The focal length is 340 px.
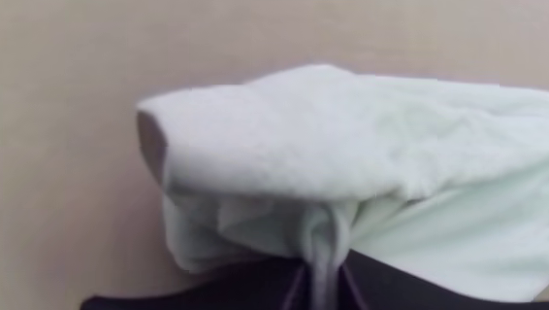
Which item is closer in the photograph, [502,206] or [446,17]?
[502,206]

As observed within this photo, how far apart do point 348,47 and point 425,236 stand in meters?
0.10

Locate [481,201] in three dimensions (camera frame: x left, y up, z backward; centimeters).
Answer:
(-11.2, -2.5, -15.6)

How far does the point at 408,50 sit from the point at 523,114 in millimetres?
102

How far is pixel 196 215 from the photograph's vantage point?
97mm

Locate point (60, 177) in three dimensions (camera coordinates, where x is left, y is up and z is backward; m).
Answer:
(0.077, -0.007, -0.101)

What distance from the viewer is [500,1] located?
0.755 feet

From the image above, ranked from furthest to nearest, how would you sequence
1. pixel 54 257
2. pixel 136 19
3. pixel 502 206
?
pixel 502 206 > pixel 136 19 > pixel 54 257

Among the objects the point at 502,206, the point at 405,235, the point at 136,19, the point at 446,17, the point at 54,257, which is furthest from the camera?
the point at 446,17

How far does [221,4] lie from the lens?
0.13 meters

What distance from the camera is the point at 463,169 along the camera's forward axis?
147 millimetres

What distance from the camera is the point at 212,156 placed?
8.2 centimetres

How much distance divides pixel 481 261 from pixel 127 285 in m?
0.18

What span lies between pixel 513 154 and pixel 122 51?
0.21 m

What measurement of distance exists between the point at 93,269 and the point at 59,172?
36 millimetres

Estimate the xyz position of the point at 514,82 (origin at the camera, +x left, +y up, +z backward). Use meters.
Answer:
(-0.190, 0.062, -0.214)

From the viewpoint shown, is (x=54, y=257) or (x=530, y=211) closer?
(x=54, y=257)

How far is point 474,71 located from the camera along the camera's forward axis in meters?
0.19

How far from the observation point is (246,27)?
0.14 m

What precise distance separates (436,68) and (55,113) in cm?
19.2

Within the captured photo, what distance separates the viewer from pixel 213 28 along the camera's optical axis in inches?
5.10

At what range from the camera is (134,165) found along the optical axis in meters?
0.11

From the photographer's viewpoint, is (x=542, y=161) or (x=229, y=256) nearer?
(x=229, y=256)
